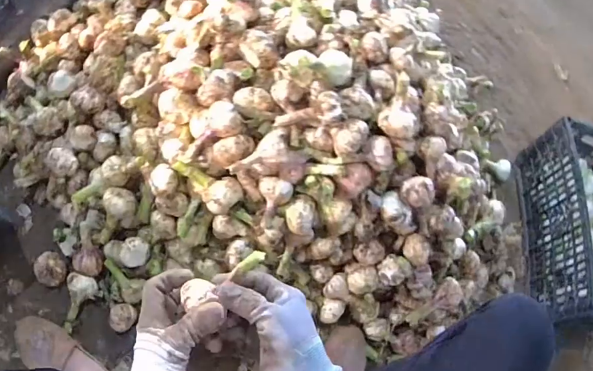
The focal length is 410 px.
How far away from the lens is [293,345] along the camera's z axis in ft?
1.126

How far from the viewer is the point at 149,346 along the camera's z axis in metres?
0.330

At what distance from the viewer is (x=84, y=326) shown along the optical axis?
1.850 feet

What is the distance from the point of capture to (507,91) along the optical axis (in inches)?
41.36

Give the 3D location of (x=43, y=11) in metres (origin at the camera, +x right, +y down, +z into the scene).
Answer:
(-0.515, -0.393, 0.695)

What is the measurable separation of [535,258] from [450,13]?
2.402 ft

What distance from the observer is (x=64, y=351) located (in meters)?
0.495

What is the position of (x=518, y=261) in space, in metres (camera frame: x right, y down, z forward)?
(0.523, 0.157, 0.835)

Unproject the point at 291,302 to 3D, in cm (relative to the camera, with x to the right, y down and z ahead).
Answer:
(-0.3, 11.2, 38.4)

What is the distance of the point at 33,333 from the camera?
1.621 feet

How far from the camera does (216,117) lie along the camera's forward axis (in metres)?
0.534

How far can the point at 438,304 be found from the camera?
63.7cm

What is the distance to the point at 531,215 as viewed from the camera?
2.831 ft
